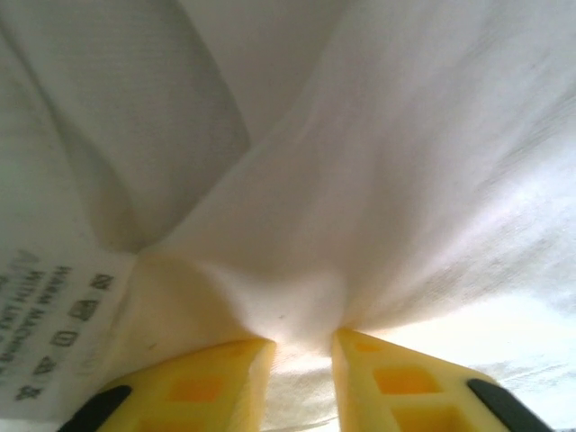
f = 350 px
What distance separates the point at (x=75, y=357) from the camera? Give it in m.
Estimated at 0.065 meters.
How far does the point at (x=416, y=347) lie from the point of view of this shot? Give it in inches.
Roughly 4.2 inches from the viewpoint.
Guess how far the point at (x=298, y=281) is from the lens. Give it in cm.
The camera is 7.5 centimeters from the point at (x=298, y=281).
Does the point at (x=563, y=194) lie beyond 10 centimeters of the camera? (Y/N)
N.
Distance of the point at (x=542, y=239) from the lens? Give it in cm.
Around 8.5 centimeters.
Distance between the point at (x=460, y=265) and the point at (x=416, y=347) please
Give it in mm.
Roughly 36 millimeters.
